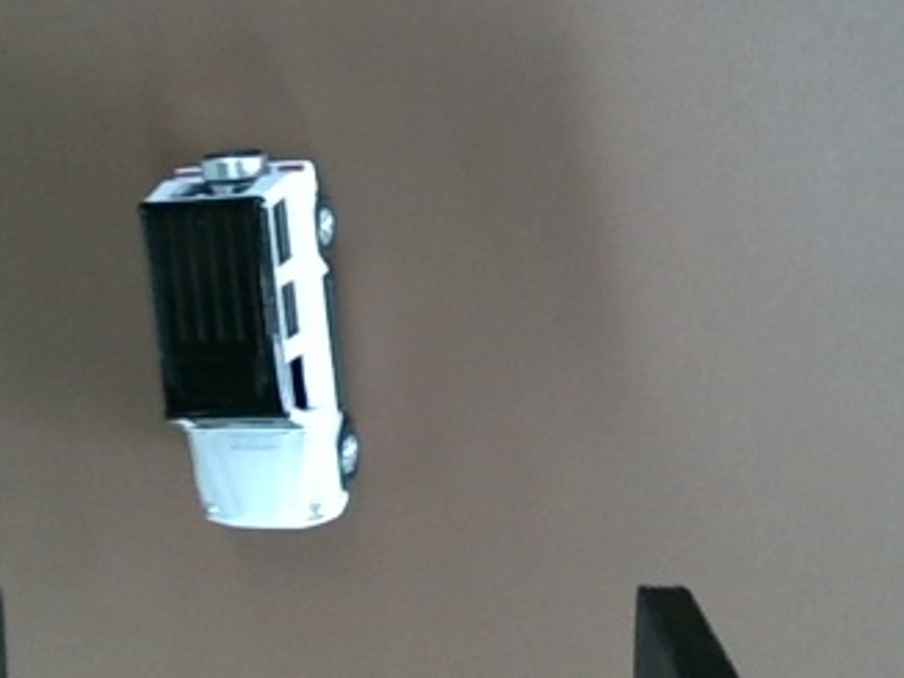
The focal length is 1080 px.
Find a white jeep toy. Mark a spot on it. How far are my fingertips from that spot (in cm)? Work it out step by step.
Where the fingertips would meet: at (322, 608), depth ≈ 16.4 cm
White jeep toy: at (244, 225), depth ≈ 32.3 cm
Ahead = object depth - fingertip depth = 32.3 - 16.4 = 15.9 cm
Right of the fingertips ≈ -3.3 cm
Down from the fingertips ≈ -5.5 cm
Distance = √(ahead² + right² + down²) = √(15.9² + (-3.3)² + (-5.5)²) = 17.1 cm
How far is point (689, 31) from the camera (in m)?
0.332
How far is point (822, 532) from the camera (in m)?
0.350
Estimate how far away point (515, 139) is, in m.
0.350
